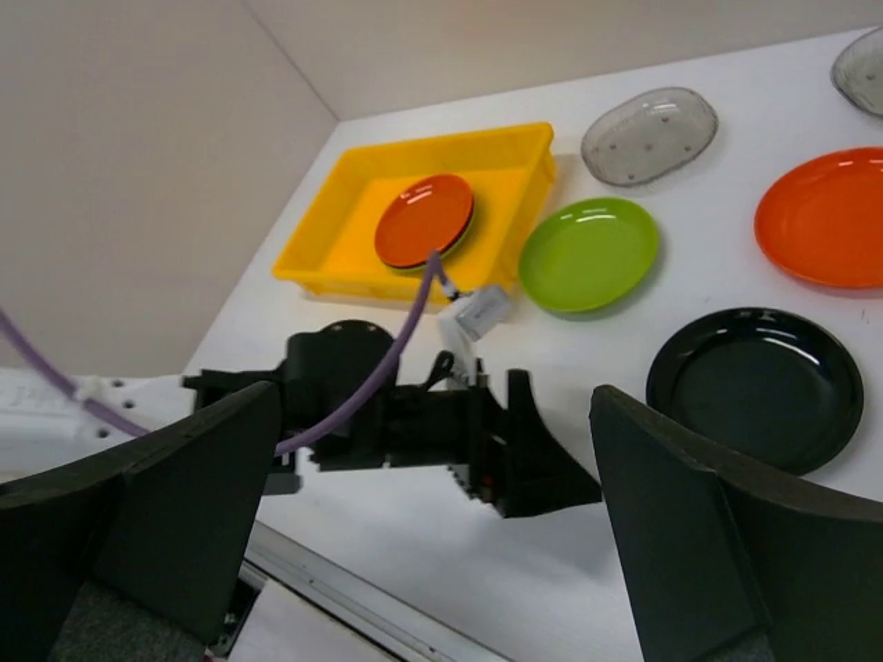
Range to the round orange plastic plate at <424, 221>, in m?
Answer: 0.725 metres.
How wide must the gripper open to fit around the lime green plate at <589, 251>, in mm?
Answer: 148 millimetres.
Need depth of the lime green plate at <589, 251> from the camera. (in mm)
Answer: 583 millimetres.
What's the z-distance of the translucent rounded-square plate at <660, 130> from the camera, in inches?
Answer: 24.8 inches.
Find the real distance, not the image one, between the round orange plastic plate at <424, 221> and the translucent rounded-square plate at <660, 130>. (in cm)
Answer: 31.0 centimetres.
